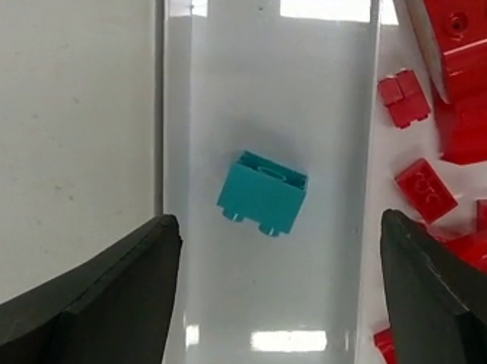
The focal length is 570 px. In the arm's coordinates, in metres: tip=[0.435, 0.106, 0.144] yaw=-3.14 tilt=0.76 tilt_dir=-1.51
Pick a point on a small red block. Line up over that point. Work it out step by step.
Small red block: at (401, 90)
Going straight down, the gripper lands at: (301, 167)
Offset right in the image ≈ 0.042 m
Offset up in the image ≈ 0.034 m
Image right, in the arm's axes = (cos(yaw), sin(yaw)) = (cos(-3.14), sin(-3.14)) = (-1.000, -0.002)
Image up, in the arm's axes = (-sin(yaw), cos(yaw)) = (0.002, -1.000)
Move = offset right × image right + offset up × image up = 0.042 × (-1.000, -0.002) + 0.034 × (0.002, -1.000) = (-0.042, -0.034) m
Goal = tip + move = (0.435, 0.106) + (-0.042, -0.034) = (0.393, 0.072) m
Length of the move = √((-0.042)² + (-0.034)²) = 0.054 m
Already lined up (within 0.02 m)? 0.054 ≥ 0.02, so no
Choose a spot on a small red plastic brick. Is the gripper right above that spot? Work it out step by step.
Small red plastic brick: at (419, 182)
Going straight down, the gripper lands at: (301, 167)
Offset right in the image ≈ 0.052 m
Offset up in the image ≈ -0.007 m
Image right, in the arm's axes = (cos(yaw), sin(yaw)) = (cos(-3.14), sin(-3.14)) = (-1.000, -0.002)
Image up, in the arm's axes = (-sin(yaw), cos(yaw)) = (0.002, -1.000)
Move = offset right × image right + offset up × image up = 0.052 × (-1.000, -0.002) + (-0.007) × (0.002, -1.000) = (-0.052, 0.007) m
Goal = tip + move = (0.435, 0.106) + (-0.052, 0.007) = (0.383, 0.113) m
Length of the move = √((-0.052)² + 0.007²) = 0.052 m
Lined up (within 0.02 m)? 0.052 ≥ 0.02, so no
